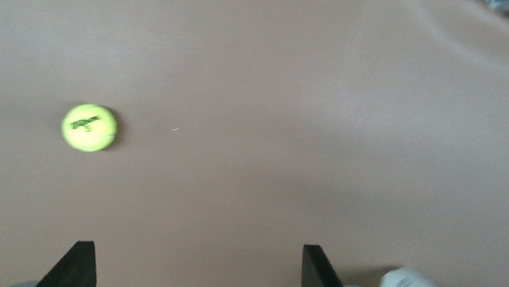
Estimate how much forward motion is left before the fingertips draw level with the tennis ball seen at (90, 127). 13 inches
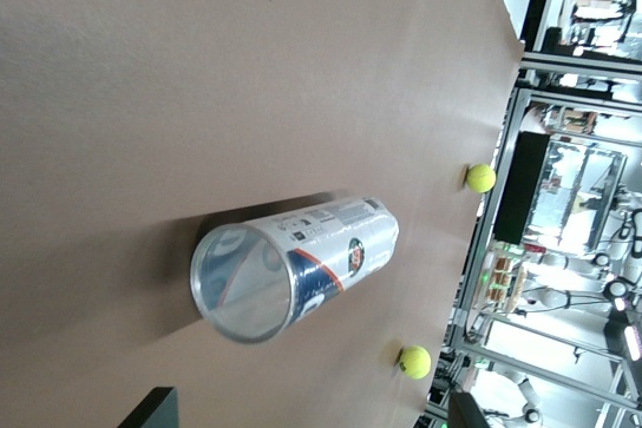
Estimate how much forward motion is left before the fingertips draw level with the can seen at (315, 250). 5 inches
